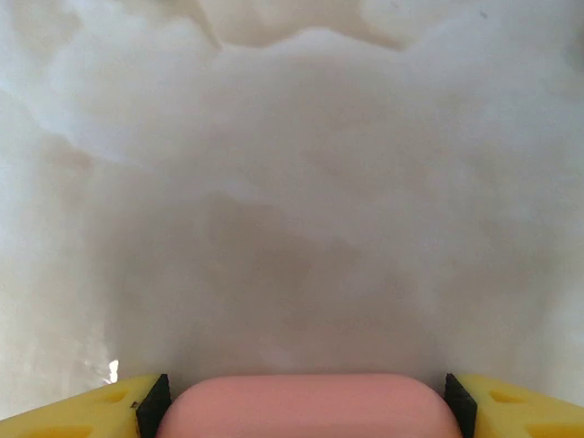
Please report the distance between the lens and the point at [352, 148]. In centimeters, please. -> 8.5 centimeters
Depth to the point at [393, 290], please. In centimeters, please. -> 8.8 centimeters
Guess how far the point at [60, 385] is from the lens. In centimeters, please. -> 9.5 centimeters
Report the depth value at the point at [142, 395]. In centimeters, please. -> 8.0 centimeters
